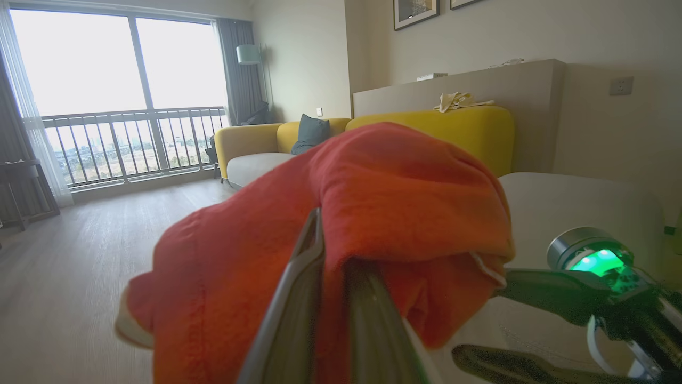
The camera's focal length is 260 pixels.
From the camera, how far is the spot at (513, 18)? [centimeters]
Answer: 156.4cm
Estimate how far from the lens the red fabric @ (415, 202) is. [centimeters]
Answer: 8.9cm
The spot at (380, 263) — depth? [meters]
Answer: 0.086m
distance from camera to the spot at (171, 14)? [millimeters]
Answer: 3023mm
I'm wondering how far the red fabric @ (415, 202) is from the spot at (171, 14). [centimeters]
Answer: 410.4cm
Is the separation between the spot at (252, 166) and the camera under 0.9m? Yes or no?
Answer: No
